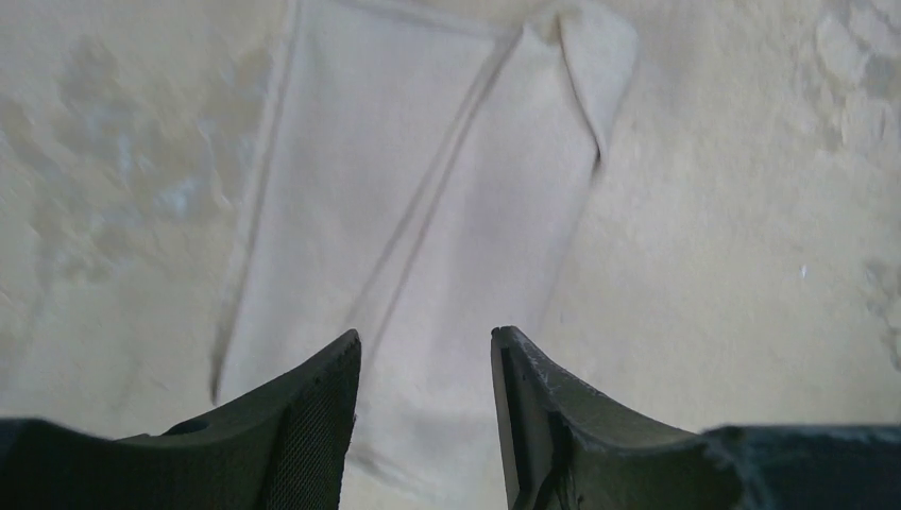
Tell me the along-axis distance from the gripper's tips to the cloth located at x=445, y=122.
roughly 5.6 in
